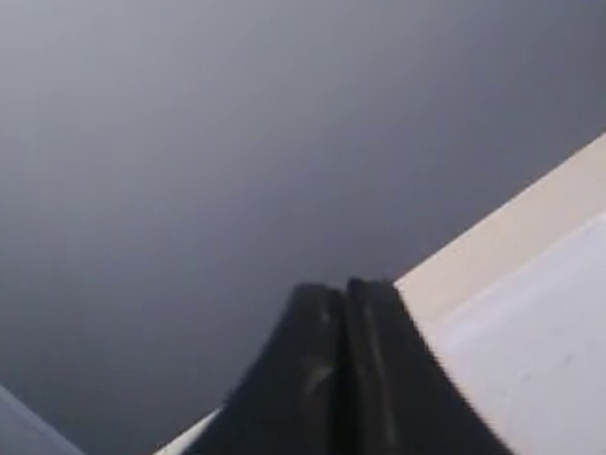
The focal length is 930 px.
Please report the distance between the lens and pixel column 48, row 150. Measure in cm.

Roughly 105.6 cm.

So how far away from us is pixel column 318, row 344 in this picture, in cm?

Roughly 10.0 cm.

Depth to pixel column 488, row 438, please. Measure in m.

Roughly 0.084 m.

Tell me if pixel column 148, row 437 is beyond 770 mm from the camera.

Yes.

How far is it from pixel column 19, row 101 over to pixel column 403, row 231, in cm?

Roughly 44.5 cm.

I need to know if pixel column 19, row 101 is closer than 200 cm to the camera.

Yes.

